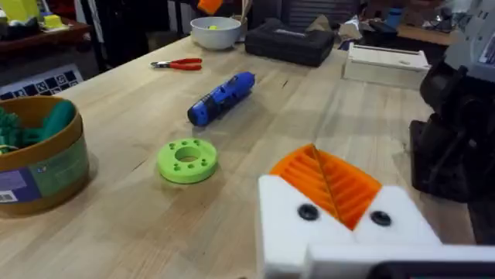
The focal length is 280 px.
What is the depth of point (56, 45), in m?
1.60
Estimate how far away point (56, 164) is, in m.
0.33
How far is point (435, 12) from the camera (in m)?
1.61
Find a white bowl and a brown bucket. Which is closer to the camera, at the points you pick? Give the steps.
White bowl: pixel (215, 39), depth ~ 81.6 cm
Brown bucket: pixel (45, 169), depth ~ 32.0 cm
Depths: 32.0 < 81.6
Closer: brown bucket
